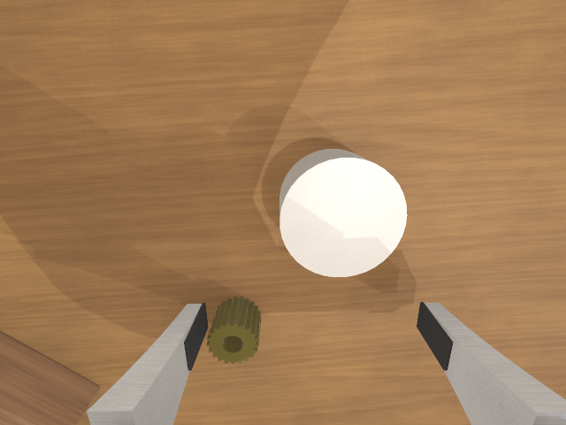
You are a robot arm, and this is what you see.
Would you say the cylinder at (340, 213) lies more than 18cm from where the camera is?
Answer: no
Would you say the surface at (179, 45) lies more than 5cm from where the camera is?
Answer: yes
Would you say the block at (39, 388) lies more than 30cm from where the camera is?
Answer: no
